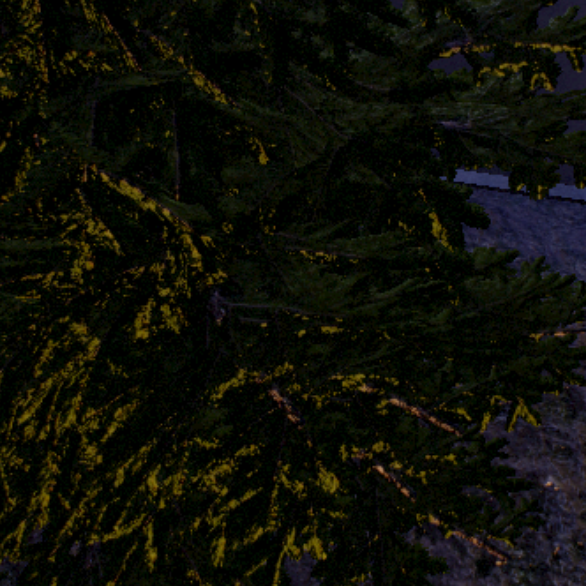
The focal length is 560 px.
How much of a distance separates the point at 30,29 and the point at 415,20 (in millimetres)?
2328

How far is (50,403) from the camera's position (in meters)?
2.09

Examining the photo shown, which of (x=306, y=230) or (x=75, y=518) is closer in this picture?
(x=306, y=230)

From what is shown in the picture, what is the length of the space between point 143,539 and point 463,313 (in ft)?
6.96

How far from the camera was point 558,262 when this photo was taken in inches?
212

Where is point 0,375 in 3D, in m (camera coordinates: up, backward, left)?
(-0.28, -2.15, 1.03)

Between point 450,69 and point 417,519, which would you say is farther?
point 450,69

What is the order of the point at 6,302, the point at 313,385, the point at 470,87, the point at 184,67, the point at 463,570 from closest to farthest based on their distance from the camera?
the point at 313,385 < the point at 6,302 < the point at 184,67 < the point at 470,87 < the point at 463,570

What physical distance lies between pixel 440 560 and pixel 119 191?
82.5 inches

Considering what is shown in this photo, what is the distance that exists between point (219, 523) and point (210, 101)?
2.00m

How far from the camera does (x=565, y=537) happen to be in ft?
12.8

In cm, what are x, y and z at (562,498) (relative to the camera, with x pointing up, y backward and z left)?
(-144, -405, -193)

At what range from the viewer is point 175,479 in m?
1.46

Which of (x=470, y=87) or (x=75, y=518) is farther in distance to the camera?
(x=470, y=87)

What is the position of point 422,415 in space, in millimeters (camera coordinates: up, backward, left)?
(-349, -1669, -386)

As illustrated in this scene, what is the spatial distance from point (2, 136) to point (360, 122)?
5.10ft

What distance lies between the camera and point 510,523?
2.64m

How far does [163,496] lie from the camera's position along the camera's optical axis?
251 centimetres

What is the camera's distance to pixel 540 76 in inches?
107

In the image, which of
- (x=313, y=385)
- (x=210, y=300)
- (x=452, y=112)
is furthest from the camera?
(x=452, y=112)

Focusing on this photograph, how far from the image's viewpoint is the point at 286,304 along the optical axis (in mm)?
1844

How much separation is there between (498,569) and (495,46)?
3.32 metres

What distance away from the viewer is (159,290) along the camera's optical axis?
2.21m
